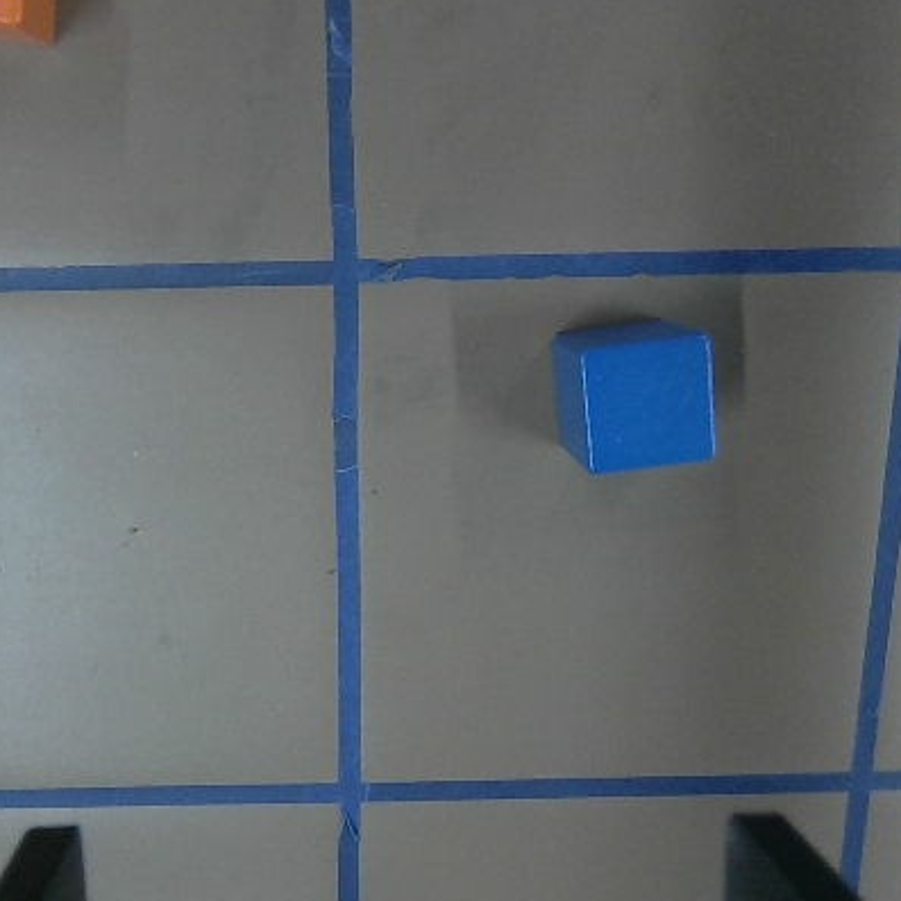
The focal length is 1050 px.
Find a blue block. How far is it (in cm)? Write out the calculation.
Location: (636, 382)
Opposite edges: (628, 322), (643, 467)
Size in pixels = sqrt((643 - 628)^2 + (467 - 322)^2) = 146 px
Physical size ≈ 6.0 cm
Depth = focal length * physical size / size in pixels = 1050 * 6.0 / 146 = 43.2 cm
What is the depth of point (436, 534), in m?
0.46
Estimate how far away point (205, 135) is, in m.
0.42
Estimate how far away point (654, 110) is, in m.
0.42
